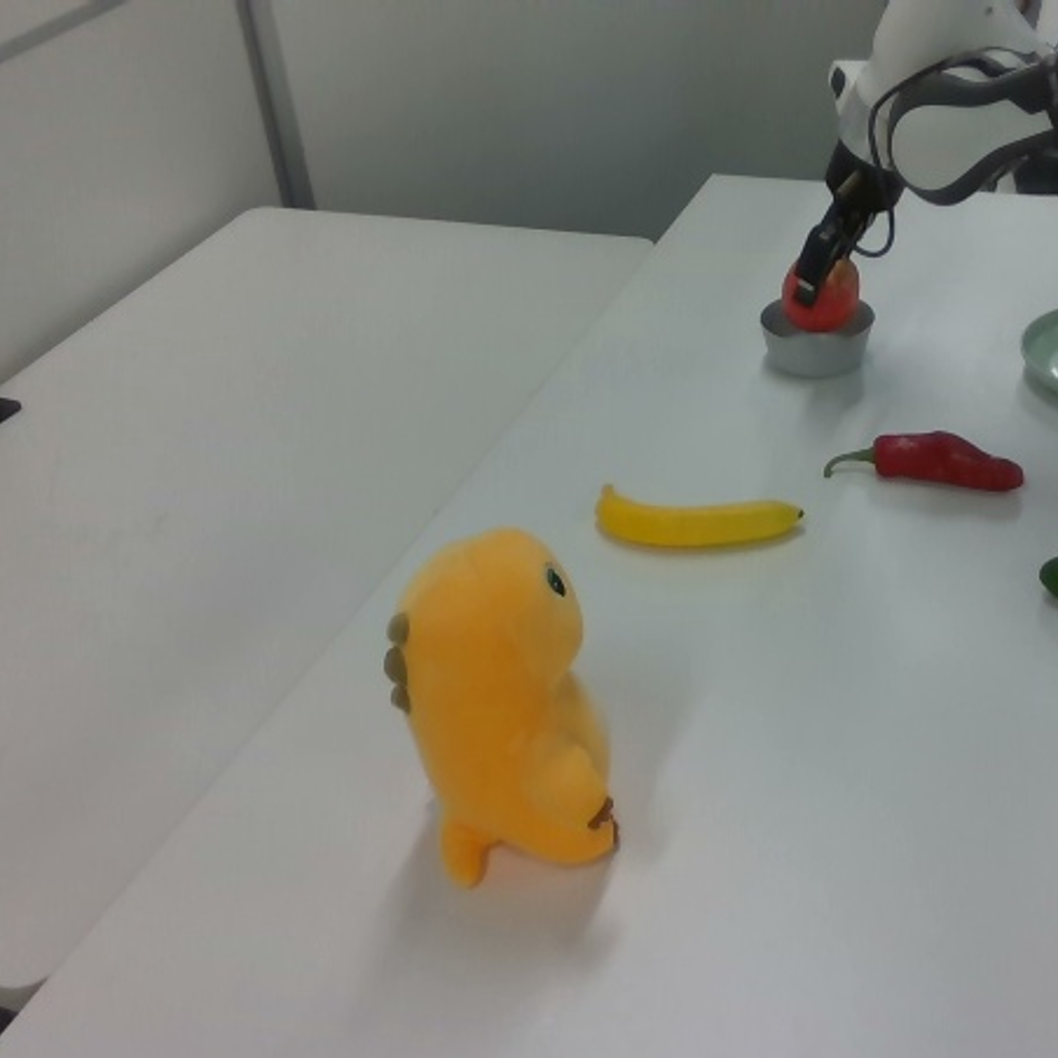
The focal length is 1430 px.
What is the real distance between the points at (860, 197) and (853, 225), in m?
0.045
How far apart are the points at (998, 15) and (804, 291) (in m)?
0.329
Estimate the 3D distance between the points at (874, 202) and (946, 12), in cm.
19.8
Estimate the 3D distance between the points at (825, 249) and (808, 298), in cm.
8.4
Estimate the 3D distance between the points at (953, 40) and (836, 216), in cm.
20.9
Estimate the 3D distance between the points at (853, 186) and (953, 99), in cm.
20.9
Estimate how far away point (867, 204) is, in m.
1.319
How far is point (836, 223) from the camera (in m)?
1.336
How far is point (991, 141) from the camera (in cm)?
109.9
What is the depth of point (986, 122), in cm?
109.4
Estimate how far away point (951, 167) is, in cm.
112.3
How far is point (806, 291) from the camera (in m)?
1.400
